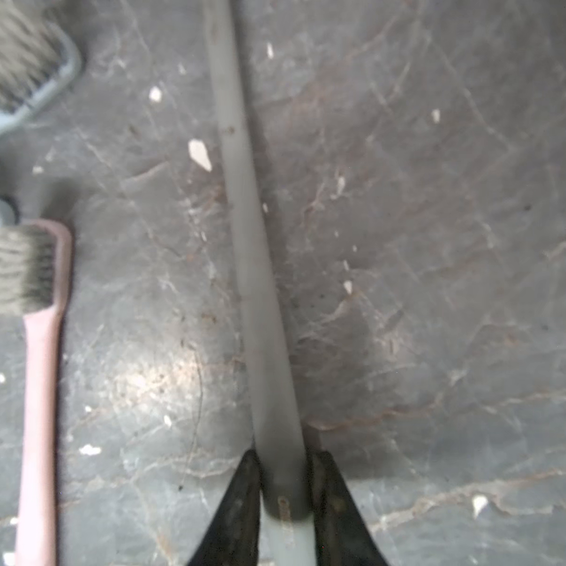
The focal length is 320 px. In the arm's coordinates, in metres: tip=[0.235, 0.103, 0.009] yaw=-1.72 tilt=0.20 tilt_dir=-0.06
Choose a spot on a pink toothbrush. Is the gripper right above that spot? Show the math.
Pink toothbrush: pixel (26, 258)
Going straight down, the gripper lands at: (293, 464)
Offset right in the picture ≈ -0.059 m
Offset up in the picture ≈ 0.060 m
Picture right, in the arm's axes = (cos(yaw), sin(yaw)) = (cos(-1.72), sin(-1.72)) = (-0.149, -0.989)
Picture up, in the arm's axes = (-sin(yaw), cos(yaw)) = (0.989, -0.149)
Move = offset right · picture right + offset up · picture up = -0.059 · (-0.149, -0.989) + 0.060 · (0.989, -0.149) = (0.068, 0.049) m
Goal = tip + move = (0.235, 0.103) + (0.068, 0.049) = (0.303, 0.152) m
Distance to move = √(0.068² + 0.049²) = 0.084 m
Lined up (within 0.02 m)? 0.084 ≥ 0.02, so no
